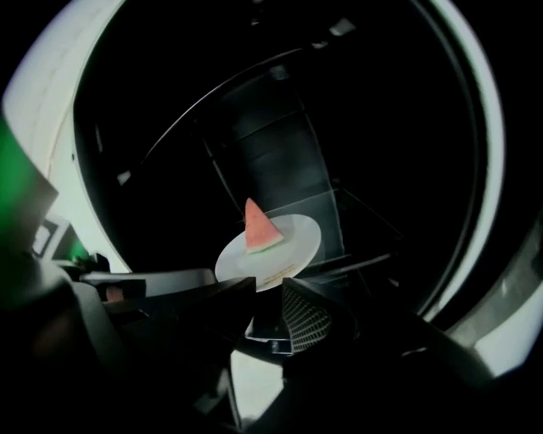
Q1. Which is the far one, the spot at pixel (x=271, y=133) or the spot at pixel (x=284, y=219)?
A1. the spot at pixel (x=271, y=133)

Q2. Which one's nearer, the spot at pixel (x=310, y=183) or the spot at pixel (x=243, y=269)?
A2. the spot at pixel (x=243, y=269)

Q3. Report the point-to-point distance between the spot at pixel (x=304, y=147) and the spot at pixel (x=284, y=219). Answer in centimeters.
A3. roughly 21.3 centimetres

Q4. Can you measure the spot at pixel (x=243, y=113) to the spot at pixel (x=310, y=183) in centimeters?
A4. roughly 25.4 centimetres

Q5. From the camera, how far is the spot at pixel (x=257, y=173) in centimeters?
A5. roughly 33.6 centimetres

